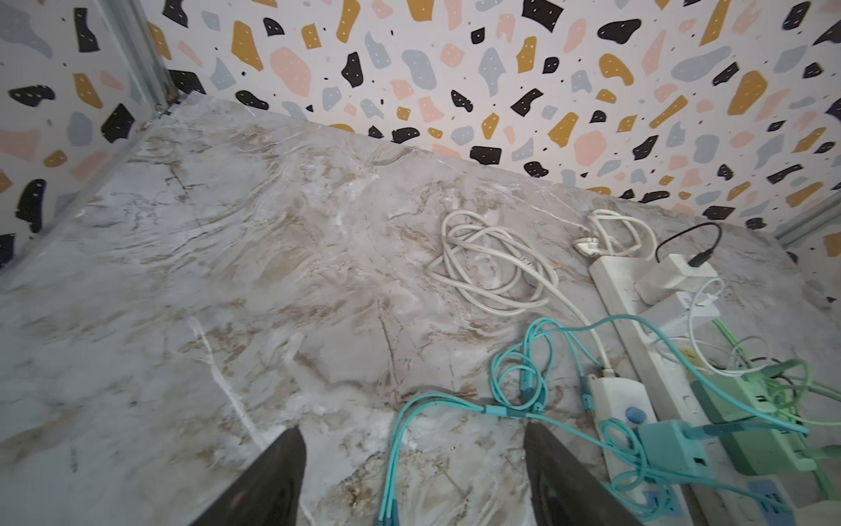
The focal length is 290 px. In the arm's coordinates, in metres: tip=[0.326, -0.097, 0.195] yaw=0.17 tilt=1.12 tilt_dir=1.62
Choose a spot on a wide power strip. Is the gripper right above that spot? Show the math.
Wide power strip: pixel (725, 506)
Where the gripper would land: (363, 481)
Offset right in the image ≈ 0.321 m
Offset up in the image ≈ -0.018 m
Image right, in the arm's axes = (cos(yaw), sin(yaw)) = (cos(0.17), sin(0.17)) = (0.986, 0.169)
Image up, in the arm's axes = (-sin(yaw), cos(yaw)) = (-0.169, 0.986)
Move = offset right * image right + offset up * image up = 0.321 * (0.986, 0.169) + (-0.018) * (-0.169, 0.986) = (0.320, 0.037) m
Target = tip + move = (0.326, -0.097) + (0.320, 0.037) = (0.646, -0.060) m
Length of the move = sqrt(0.320^2 + 0.037^2) = 0.322 m
Lined up (within 0.02 m)? 0.322 >= 0.02, so no
